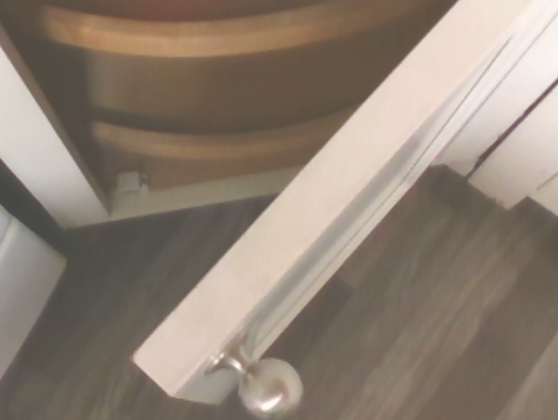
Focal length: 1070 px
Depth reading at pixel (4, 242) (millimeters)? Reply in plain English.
It's roughly 853 mm from the lens.

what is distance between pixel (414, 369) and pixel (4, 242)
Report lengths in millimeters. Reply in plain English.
Estimated: 500 mm.

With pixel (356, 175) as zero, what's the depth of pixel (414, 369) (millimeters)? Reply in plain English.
About 794 mm.

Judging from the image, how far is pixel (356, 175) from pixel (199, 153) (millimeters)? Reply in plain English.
It comes to 700 mm.

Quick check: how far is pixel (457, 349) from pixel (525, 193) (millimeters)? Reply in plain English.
I'd say 180 mm.

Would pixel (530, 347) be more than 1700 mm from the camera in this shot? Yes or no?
no

